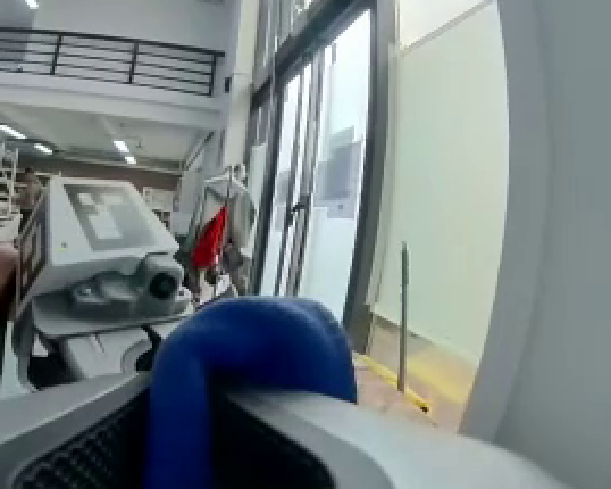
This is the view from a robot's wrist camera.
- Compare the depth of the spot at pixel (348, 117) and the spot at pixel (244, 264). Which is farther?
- The spot at pixel (244, 264)
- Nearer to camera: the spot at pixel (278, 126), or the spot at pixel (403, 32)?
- The spot at pixel (403, 32)
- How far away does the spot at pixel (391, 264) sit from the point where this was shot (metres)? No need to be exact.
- 1.6 m
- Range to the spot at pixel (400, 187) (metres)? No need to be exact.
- 1.6 m
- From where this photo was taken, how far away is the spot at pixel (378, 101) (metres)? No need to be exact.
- 1.6 m
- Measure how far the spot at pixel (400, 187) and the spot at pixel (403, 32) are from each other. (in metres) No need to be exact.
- 0.7 m
